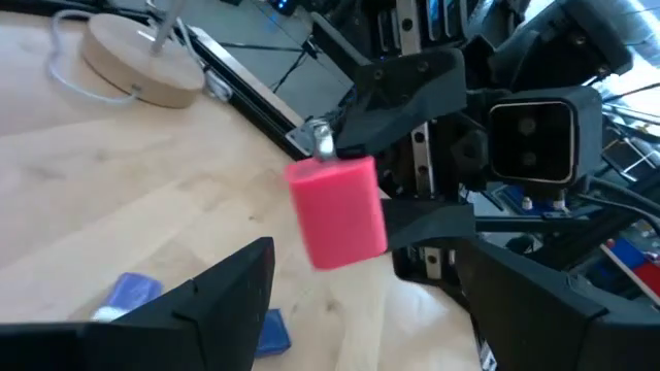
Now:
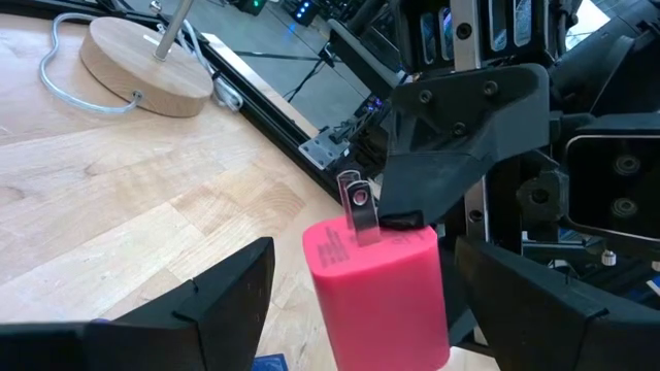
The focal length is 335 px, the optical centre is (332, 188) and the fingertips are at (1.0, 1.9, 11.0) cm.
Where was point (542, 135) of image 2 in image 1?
[462, 101]
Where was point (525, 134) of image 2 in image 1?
[448, 100]
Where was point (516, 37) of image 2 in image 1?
[447, 30]
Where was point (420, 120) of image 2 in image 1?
[374, 93]
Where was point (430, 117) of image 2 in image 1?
[382, 91]
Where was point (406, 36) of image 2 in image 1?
[367, 29]
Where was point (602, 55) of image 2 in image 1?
[520, 45]
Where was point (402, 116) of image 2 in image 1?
[363, 92]
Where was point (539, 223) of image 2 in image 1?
[472, 175]
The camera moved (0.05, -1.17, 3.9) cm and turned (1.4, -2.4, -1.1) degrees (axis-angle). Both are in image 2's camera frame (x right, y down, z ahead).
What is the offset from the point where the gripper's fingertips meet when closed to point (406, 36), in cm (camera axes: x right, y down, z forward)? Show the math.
Same point in image 1: (367, 29)
Lens distortion: small, but the parallax is too slight for a reliable depth
Depth by eye ≈ 15.1 cm
Right of the camera = (x - centre x) · depth / focal length = (406 - 332) · 15.1 / 335 = 3.3 cm
Down from the camera = (y - centre y) · depth / focal length = (36 - 188) · 15.1 / 335 = -6.9 cm
Offset = (right, down, depth) - fingertips = (3.3, -6.9, 15.1) - (1.0, 1.9, 11.0) = (2.3, -8.8, 4.1) cm
Between the fingers? no
